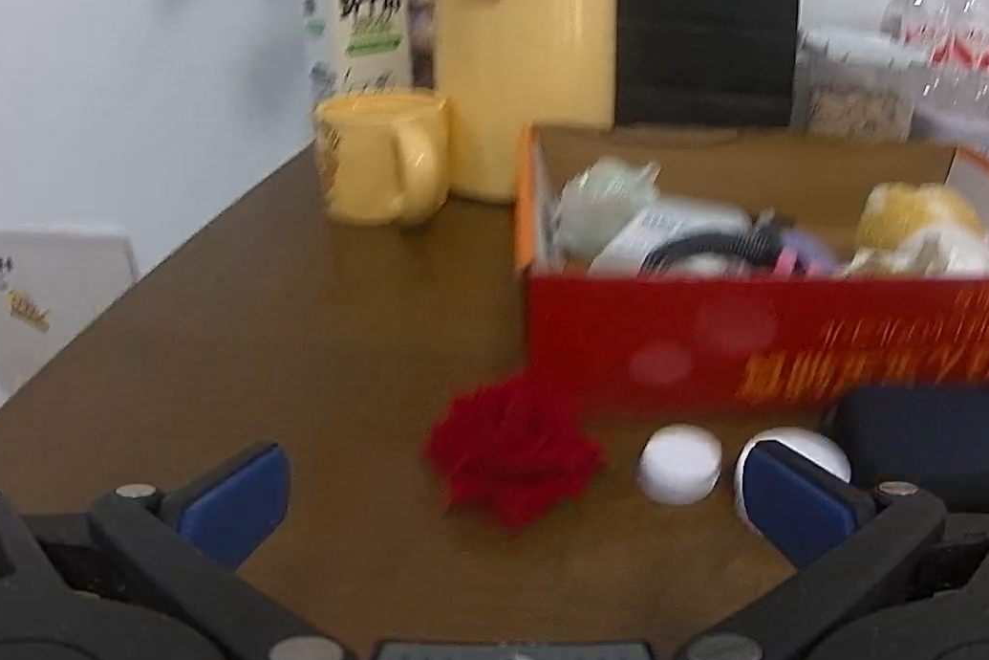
Question: How far should the jaws open to grab the red rose at x=509, y=450? [centimetres]
Answer: 5.1cm

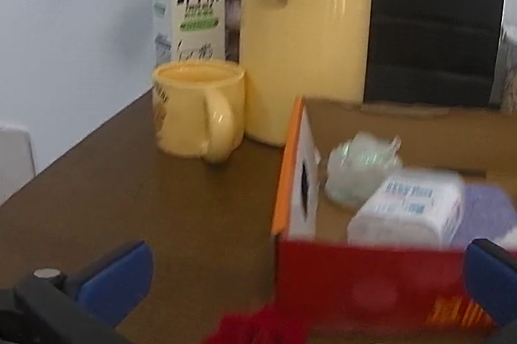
Question: How far should the jaws open to grab the yellow mug? [centimetres]
Answer: 9.1cm

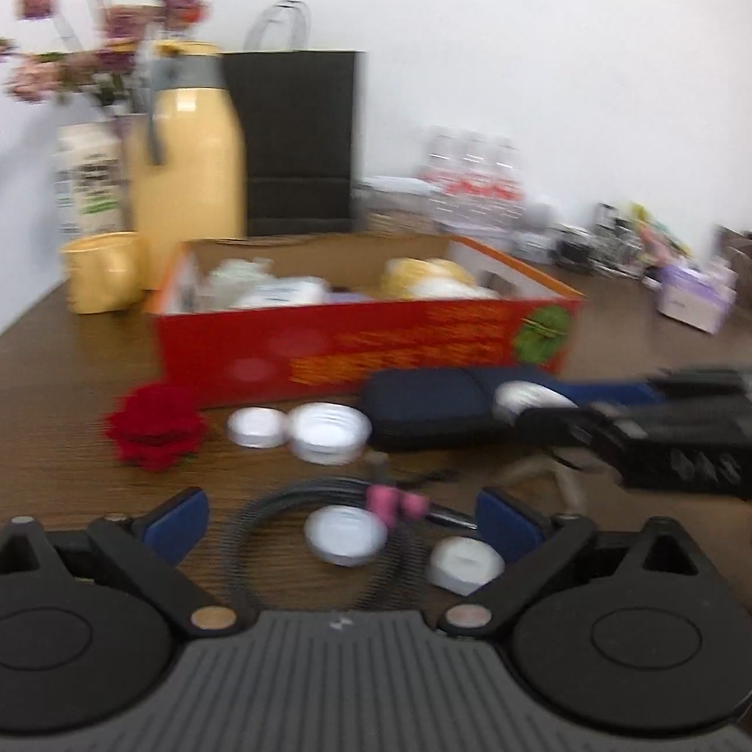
Question: How far should the jaws open to grab the white cap at x=344, y=534? [centimetres]
Answer: 3.7cm

